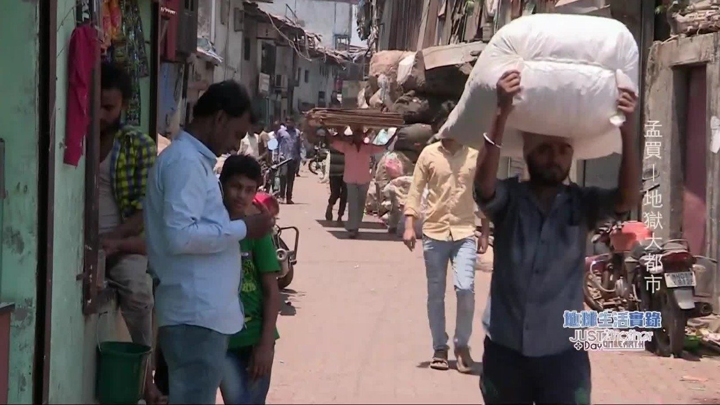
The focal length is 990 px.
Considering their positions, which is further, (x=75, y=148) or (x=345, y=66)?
(x=345, y=66)

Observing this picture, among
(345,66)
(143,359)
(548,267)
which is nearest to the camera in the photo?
(548,267)

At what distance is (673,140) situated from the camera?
32.7 ft

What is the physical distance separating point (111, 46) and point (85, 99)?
1402 mm

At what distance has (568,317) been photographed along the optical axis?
11.7 feet

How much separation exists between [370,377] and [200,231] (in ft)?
11.2

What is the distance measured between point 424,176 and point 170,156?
387cm

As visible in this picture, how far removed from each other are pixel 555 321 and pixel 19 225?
225cm

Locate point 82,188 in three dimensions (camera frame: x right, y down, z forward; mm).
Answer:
(-1288, -67, 4586)

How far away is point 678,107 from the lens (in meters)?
9.93

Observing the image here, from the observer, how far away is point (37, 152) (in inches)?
163

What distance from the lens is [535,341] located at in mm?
3424

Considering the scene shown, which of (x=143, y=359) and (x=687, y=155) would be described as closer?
(x=143, y=359)

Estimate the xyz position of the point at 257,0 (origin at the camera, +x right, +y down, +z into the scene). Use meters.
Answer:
(-3.42, -6.71, 32.84)

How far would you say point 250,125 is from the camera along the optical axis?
3.78 meters

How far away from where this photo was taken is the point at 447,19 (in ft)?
69.0

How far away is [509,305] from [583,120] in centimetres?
71

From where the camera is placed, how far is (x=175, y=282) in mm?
3510

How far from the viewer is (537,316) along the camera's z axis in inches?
135

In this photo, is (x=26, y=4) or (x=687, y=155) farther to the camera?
(x=687, y=155)

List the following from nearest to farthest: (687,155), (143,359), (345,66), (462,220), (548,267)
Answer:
(548,267) < (143,359) < (462,220) < (687,155) < (345,66)

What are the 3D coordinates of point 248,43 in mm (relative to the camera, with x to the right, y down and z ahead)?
(-4213, -6016, 37219)

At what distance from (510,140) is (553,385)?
99cm
